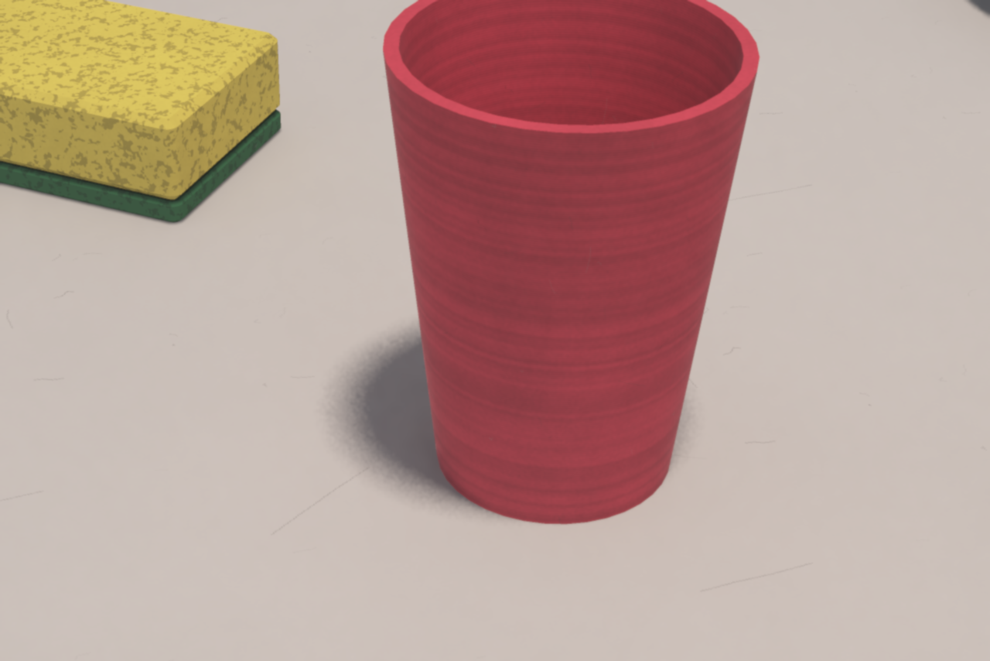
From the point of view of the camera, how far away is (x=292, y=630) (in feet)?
1.311

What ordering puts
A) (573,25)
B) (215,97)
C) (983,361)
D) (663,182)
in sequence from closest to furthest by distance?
(663,182) → (573,25) → (983,361) → (215,97)

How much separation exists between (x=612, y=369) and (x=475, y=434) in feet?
0.111

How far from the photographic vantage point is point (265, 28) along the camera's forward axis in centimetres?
62.6

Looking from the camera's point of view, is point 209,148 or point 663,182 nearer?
point 663,182

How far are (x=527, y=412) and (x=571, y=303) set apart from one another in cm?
2.9

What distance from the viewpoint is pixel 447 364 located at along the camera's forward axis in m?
0.416

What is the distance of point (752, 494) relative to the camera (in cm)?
43.8

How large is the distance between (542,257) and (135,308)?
0.143 meters

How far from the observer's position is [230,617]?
1.321ft

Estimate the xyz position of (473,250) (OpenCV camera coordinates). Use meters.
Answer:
(-0.004, -0.015, 0.391)

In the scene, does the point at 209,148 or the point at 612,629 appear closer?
the point at 612,629

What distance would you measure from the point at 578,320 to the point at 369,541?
0.217 ft

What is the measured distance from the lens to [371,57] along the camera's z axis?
0.611 m

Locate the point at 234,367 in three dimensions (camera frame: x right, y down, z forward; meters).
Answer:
(-0.059, 0.008, 0.474)

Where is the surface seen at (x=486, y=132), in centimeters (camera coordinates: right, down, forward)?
(-0.2, -3.5, 37.3)

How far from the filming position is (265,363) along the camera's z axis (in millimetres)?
476

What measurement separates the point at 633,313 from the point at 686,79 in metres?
0.055

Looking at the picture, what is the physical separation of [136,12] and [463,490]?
19.7 centimetres

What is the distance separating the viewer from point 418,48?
41.2cm

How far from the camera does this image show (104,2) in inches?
22.45

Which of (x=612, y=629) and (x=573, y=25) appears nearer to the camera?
(x=612, y=629)

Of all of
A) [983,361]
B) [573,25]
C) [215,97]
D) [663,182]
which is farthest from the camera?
[215,97]
